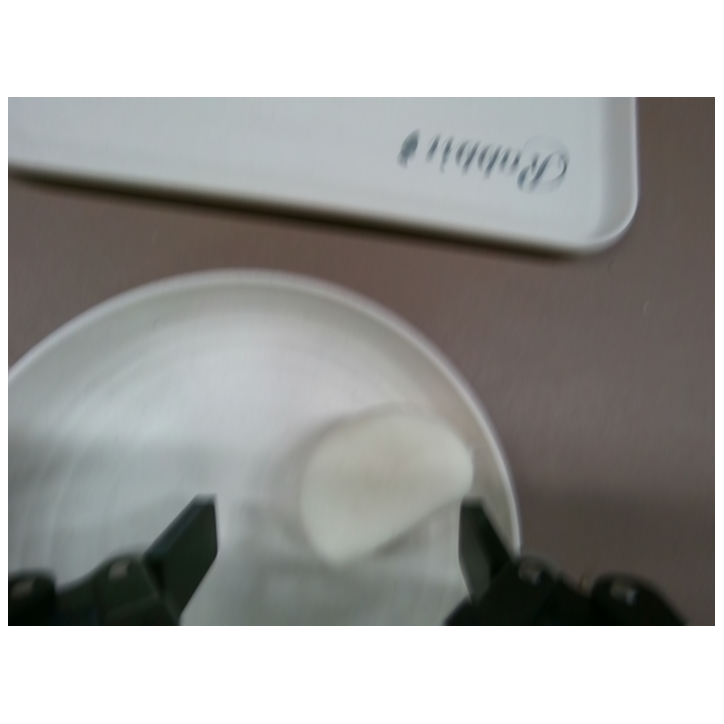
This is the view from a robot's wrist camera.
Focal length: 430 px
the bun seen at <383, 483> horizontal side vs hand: Right
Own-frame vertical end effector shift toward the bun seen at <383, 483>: Up
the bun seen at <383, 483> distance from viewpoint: 13.8 cm
